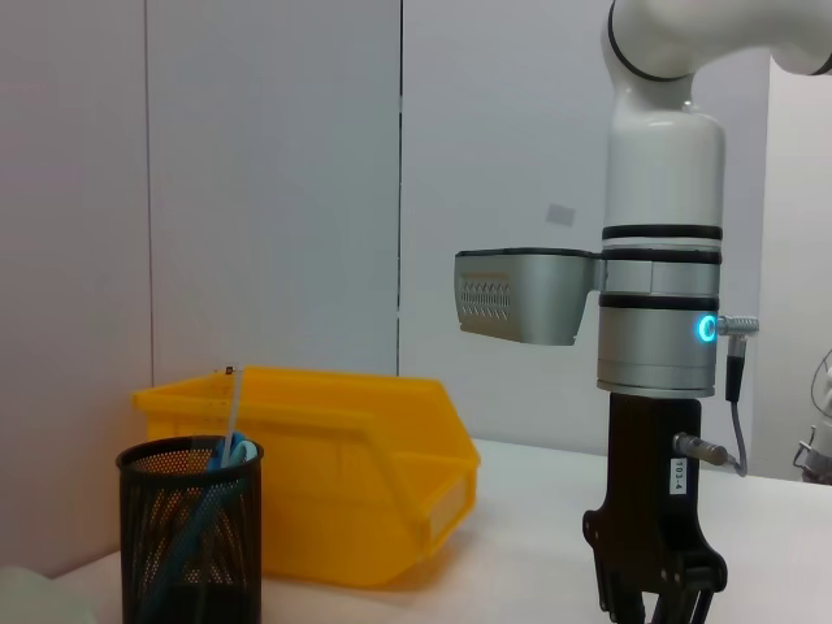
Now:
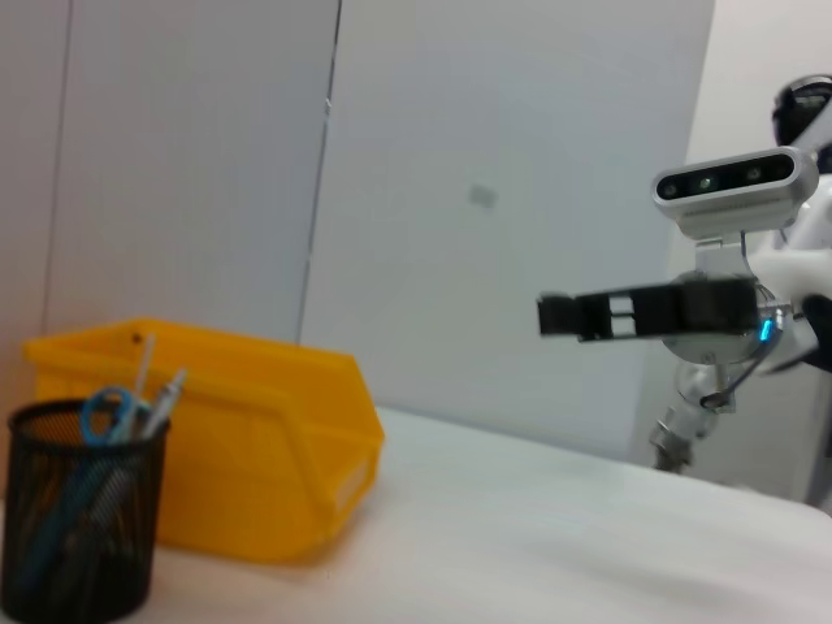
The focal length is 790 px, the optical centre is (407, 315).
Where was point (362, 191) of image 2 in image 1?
[443, 228]
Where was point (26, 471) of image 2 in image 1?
[134, 504]
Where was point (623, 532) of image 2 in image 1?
[746, 542]
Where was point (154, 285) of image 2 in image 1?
[251, 335]
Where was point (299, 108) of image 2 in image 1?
[375, 156]
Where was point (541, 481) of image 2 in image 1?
hidden
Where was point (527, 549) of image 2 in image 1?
hidden
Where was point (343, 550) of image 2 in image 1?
[448, 573]
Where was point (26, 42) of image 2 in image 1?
[113, 121]
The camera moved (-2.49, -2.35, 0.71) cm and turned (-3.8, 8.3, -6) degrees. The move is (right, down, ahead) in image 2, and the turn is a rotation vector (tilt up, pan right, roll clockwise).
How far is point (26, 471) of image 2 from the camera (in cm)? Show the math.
Match in image 1: (134, 504)
Lens distortion: small
With the camera's turn undone = (134, 504) rotated by (3.8, -8.3, 6) degrees = (-14, 423)
Disparity in y = 423 - 471 = -48 px
Pixels from centre = 423 - 315 = 108 px
Depth = (focal length * move down - pixels from centre * move ahead) / disparity = (790 * (-2.35) - 108 * 0.71) / (-48) = (-1856.5 - 76.68) / (-48) = -1933.18 / (-48) = 40.3 cm
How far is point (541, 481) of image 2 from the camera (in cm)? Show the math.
Match in image 1: hidden, so can't triangulate
Depth by eye: about 75.6 cm
